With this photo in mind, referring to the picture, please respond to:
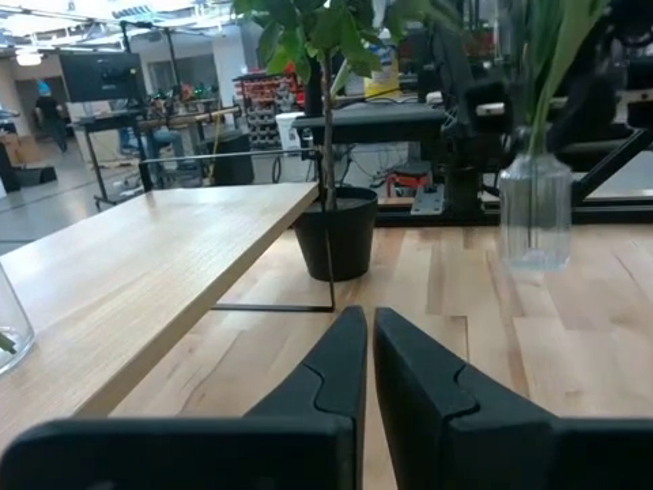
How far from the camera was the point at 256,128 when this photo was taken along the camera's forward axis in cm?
357.9

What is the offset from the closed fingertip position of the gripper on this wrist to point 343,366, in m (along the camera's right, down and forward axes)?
(-0.008, 0.000, -0.037)

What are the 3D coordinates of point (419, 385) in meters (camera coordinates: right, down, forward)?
(0.014, 0.022, 0.067)

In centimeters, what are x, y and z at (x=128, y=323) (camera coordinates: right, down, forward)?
(-10.0, 4.0, 22.3)

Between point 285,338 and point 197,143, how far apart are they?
3365mm

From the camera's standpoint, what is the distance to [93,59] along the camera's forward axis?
292.3 centimetres

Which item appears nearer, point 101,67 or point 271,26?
point 271,26

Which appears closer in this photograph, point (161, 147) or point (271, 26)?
point (271, 26)

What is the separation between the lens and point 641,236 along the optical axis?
2.160 feet

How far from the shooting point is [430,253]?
691mm

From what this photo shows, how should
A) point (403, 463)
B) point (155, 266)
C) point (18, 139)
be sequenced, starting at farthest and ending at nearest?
point (18, 139) → point (155, 266) → point (403, 463)

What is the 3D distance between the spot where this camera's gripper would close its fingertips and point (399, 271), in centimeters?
54.7

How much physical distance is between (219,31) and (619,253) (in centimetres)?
370.5

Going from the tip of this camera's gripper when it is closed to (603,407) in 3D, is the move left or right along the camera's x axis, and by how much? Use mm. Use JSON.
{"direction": "right", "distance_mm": 208}

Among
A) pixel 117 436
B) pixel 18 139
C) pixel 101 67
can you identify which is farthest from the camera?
pixel 18 139

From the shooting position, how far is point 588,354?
41.2cm

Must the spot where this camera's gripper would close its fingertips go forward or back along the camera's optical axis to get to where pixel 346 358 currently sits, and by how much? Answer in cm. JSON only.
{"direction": "back", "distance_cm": 3.3}

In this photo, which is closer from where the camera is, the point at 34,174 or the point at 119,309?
the point at 119,309

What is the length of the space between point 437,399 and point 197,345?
48.4 centimetres

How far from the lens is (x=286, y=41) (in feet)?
1.42

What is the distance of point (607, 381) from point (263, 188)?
377mm

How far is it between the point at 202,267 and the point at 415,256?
0.46 meters

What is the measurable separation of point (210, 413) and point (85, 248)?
0.17 meters

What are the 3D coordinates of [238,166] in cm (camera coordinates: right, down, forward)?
(-68.9, -61.2, 346.4)

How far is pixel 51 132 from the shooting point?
380.2 cm

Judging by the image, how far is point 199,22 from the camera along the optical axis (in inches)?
140.98

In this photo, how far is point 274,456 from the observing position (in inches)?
1.39
